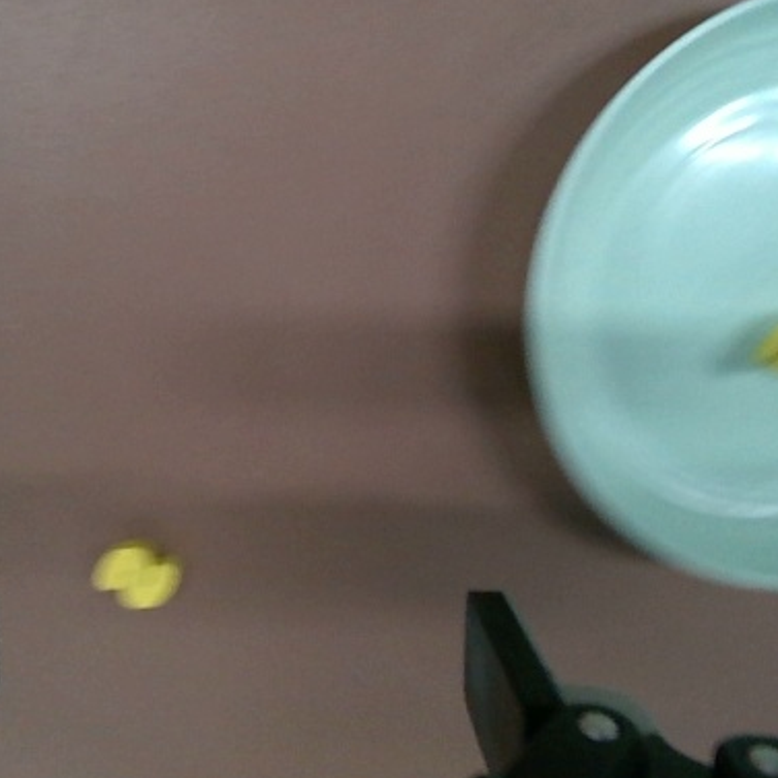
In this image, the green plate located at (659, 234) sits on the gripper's right.
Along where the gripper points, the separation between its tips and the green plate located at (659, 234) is 4.5 in.
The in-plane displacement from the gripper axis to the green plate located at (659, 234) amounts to 5.4 in to the right and 3.0 in up.
